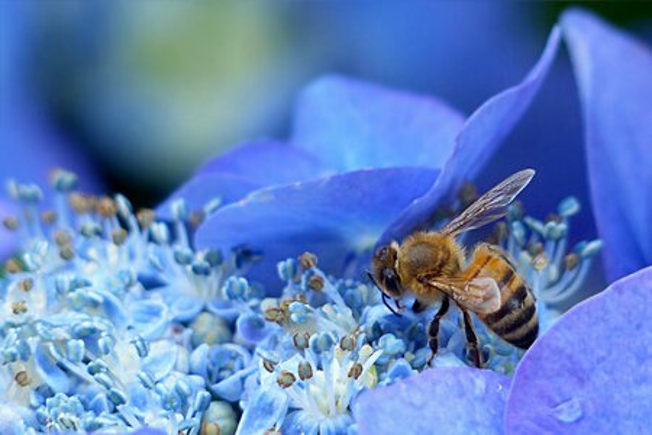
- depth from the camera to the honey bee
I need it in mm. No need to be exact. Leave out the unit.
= 176
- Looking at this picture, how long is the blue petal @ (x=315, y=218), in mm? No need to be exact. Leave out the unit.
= 19
